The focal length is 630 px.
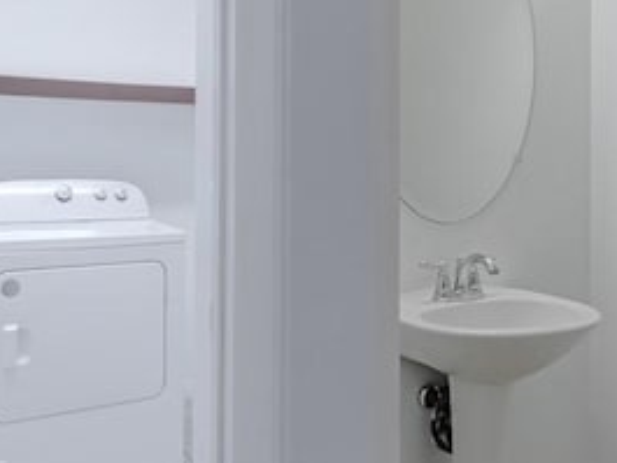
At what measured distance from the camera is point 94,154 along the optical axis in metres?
2.54

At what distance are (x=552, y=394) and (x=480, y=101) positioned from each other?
889 mm

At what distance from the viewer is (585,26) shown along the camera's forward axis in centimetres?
188

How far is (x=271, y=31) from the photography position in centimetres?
81

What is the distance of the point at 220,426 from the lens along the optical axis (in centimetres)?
103

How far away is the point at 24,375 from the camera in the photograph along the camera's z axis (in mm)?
2001

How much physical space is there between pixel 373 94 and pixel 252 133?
181mm

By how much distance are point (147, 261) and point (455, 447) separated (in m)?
1.15

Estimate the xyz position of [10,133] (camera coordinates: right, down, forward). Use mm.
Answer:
(-1171, -394, 2392)

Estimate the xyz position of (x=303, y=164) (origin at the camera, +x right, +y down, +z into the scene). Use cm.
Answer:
(-1, -9, 82)

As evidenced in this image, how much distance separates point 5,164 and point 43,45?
504mm

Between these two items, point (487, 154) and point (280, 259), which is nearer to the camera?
point (280, 259)

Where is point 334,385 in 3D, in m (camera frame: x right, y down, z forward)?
(0.03, 0.20, 0.87)

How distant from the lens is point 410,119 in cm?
168

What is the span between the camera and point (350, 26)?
813 millimetres

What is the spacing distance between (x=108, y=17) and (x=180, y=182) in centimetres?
77

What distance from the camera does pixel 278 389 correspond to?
85 cm

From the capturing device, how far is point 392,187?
869 mm

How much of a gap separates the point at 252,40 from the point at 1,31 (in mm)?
1950

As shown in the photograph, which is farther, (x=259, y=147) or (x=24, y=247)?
(x=24, y=247)
